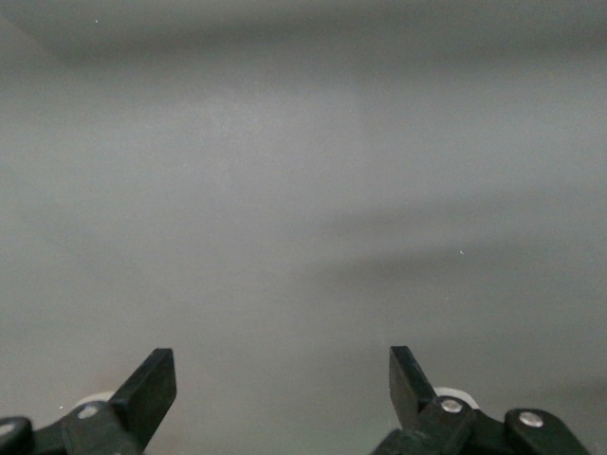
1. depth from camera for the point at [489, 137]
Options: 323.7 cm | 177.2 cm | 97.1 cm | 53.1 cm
53.1 cm
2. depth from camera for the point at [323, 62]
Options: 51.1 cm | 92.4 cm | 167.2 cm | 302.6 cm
51.1 cm
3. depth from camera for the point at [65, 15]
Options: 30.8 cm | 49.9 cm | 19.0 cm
49.9 cm
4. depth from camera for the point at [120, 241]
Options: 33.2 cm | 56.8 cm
56.8 cm
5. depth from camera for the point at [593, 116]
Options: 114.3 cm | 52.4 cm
52.4 cm
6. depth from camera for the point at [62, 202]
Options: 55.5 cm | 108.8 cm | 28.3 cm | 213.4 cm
55.5 cm
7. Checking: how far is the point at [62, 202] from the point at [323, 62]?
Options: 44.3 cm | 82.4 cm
44.3 cm
